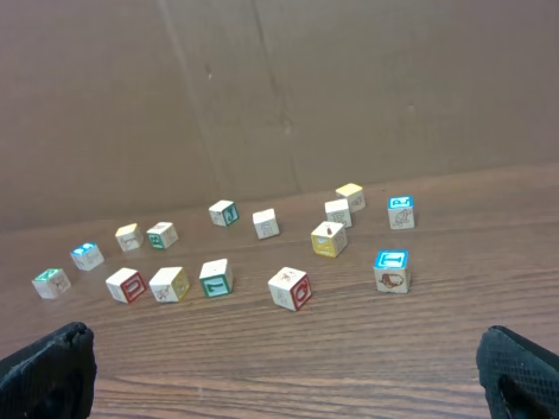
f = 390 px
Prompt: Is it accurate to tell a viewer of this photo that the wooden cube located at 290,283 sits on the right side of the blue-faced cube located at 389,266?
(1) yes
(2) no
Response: 2

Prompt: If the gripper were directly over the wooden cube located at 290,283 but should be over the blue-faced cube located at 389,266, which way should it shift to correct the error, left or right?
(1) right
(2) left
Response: 1

